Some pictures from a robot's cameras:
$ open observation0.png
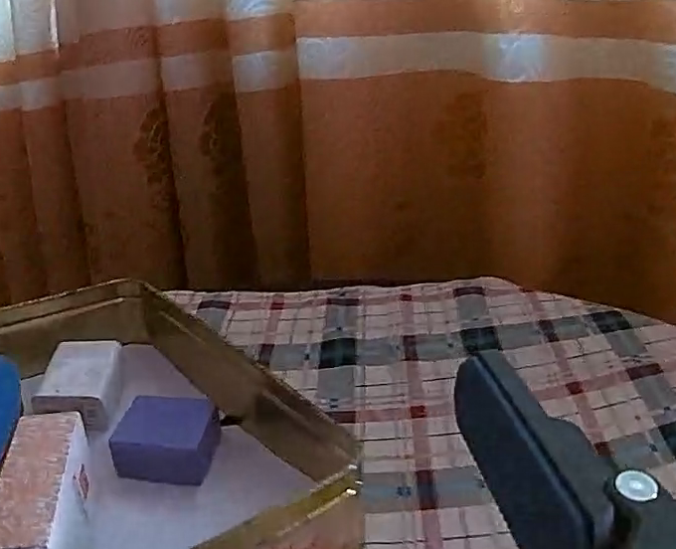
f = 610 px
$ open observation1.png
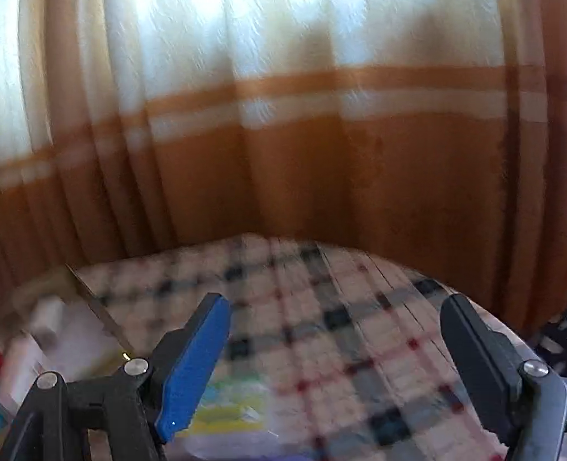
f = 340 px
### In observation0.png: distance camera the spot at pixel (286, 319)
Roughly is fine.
Maybe 38 cm.

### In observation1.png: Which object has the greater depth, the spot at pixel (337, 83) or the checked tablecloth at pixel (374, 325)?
I think the spot at pixel (337, 83).

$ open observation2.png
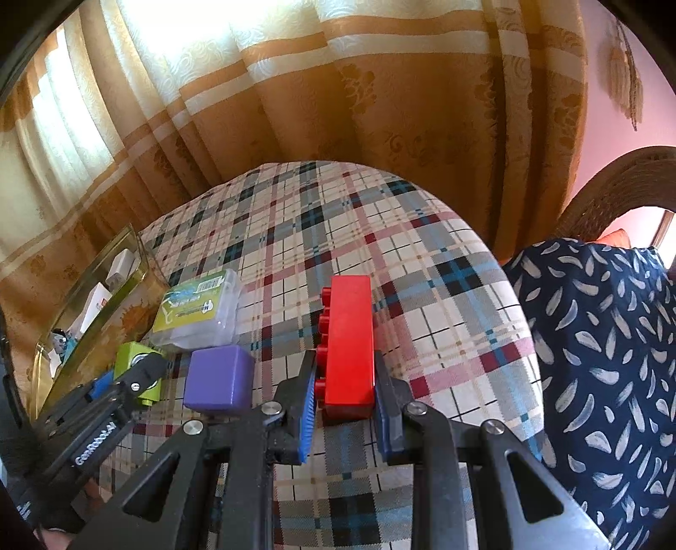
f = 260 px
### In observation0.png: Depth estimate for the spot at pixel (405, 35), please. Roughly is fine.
The spot at pixel (405, 35) sits about 49 cm away.

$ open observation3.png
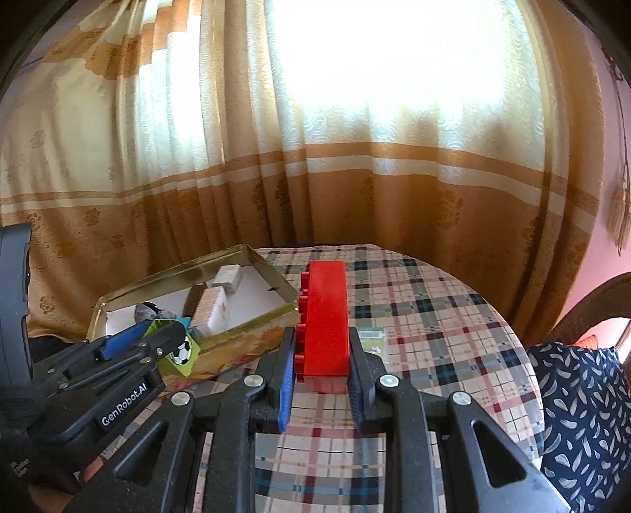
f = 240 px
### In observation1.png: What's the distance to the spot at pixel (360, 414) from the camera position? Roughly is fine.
It's 18 cm away.

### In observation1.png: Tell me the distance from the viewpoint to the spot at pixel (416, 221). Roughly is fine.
Maybe 47 cm.

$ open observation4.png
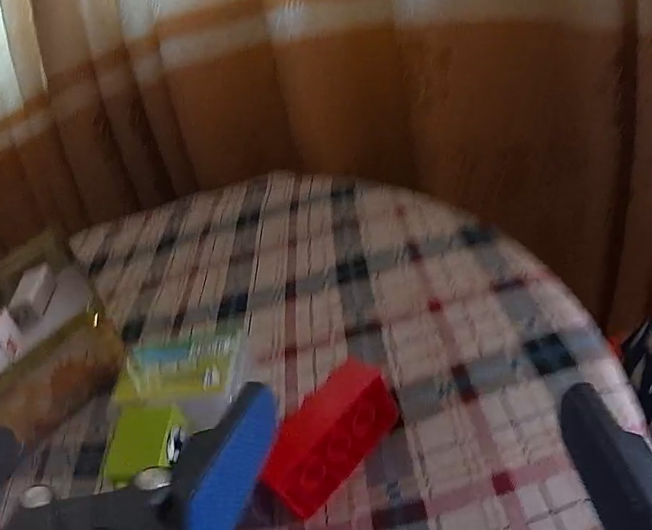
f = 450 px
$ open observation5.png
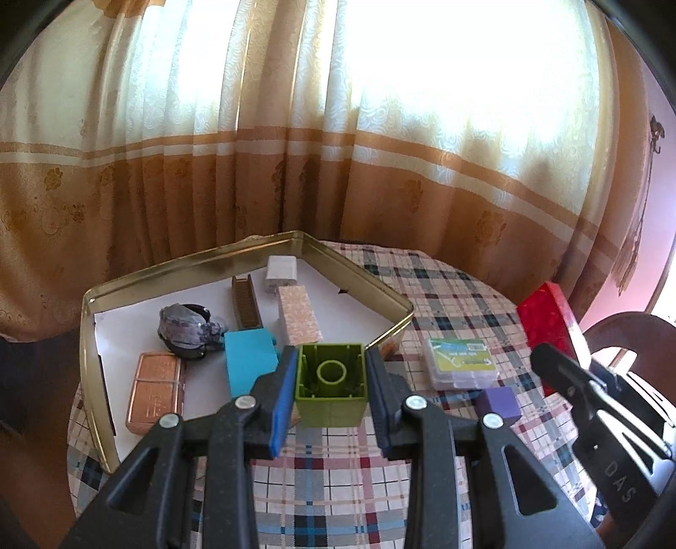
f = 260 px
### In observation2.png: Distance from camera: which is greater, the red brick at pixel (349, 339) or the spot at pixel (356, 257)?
Looks like the spot at pixel (356, 257).

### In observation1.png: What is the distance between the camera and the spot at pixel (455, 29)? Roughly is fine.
34 cm or so.

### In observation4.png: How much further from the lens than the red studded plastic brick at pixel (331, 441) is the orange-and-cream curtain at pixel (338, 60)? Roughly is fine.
That's about 28 cm.

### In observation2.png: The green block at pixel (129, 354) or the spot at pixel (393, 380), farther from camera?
I'd go with the green block at pixel (129, 354).

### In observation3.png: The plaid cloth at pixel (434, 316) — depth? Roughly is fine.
I'd say 28 cm.

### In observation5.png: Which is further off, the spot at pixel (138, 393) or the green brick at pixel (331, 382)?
The spot at pixel (138, 393), it's more distant.

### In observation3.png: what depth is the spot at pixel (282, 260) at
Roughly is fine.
Estimated at 44 cm.

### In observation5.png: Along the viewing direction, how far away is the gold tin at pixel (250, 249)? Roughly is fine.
I'd say 31 cm.

